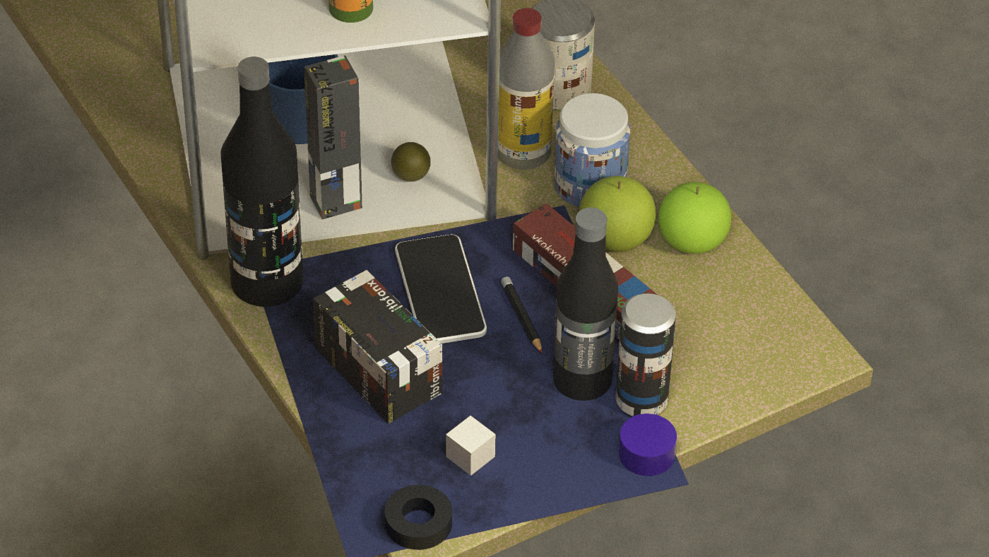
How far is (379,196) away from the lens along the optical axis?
3.03m

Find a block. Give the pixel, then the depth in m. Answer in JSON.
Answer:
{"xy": [470, 445], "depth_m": 2.755}

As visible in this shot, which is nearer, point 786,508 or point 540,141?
point 540,141

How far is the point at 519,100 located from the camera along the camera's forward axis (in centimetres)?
299.7

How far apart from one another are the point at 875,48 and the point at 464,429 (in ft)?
5.84

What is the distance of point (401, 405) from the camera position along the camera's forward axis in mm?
2812

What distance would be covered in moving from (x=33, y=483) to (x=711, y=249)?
46.72 inches

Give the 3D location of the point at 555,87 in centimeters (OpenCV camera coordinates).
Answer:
(6.7, -21.1, 310.5)

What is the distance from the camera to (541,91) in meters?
2.99

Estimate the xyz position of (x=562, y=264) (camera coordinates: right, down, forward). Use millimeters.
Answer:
(71, -15, 2916)

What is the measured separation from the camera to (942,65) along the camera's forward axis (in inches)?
170.71

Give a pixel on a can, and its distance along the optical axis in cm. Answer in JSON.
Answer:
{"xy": [569, 46], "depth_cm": 306.2}

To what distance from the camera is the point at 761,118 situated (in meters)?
4.25

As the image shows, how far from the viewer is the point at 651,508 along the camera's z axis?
3730 millimetres

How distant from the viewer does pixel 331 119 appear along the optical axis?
290.7cm

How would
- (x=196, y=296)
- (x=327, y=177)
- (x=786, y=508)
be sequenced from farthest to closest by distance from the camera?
(x=196, y=296), (x=786, y=508), (x=327, y=177)

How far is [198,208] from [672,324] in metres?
0.52

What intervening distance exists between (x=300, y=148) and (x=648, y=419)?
0.55m

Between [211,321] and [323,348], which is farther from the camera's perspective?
[211,321]
